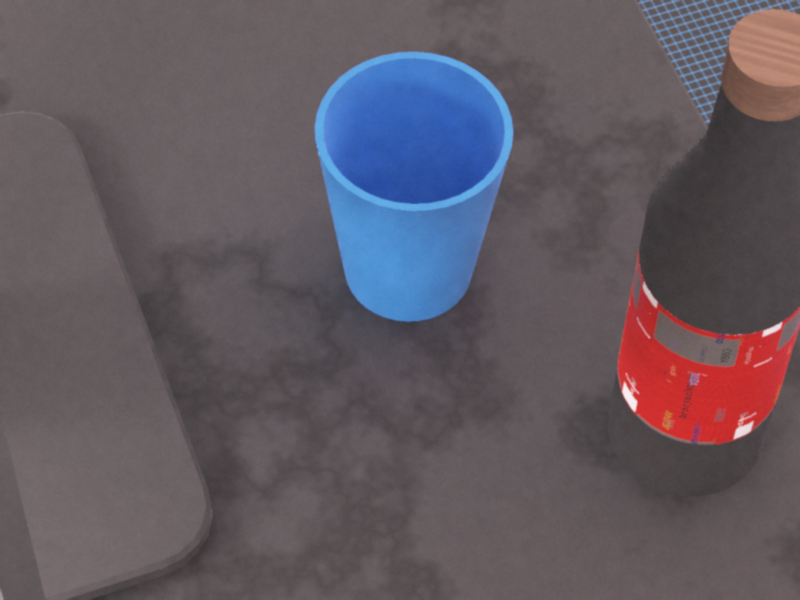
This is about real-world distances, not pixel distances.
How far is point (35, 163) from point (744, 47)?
351 millimetres

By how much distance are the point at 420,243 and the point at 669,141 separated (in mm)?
158

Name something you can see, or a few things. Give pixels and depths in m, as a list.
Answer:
- cup (412, 157): 0.934 m

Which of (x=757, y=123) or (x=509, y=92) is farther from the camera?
(x=509, y=92)

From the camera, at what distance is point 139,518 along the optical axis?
34.51 inches

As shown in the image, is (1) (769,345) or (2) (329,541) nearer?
(1) (769,345)

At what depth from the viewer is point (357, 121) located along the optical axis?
0.906m

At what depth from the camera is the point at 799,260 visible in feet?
2.561

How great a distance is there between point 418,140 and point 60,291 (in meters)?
0.152

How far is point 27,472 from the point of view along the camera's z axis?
88.6 centimetres

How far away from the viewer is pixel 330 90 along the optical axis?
883 mm

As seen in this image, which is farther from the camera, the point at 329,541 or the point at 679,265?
the point at 329,541

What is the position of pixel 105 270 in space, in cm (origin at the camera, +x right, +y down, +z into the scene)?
(-11.6, -1.2, 93.5)

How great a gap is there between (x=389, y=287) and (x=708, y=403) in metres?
0.141

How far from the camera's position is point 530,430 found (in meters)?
0.912

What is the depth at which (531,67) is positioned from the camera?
1.007 m

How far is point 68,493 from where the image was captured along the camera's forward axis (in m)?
0.882

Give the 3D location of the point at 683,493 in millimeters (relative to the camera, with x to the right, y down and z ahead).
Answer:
(107, 73, 896)
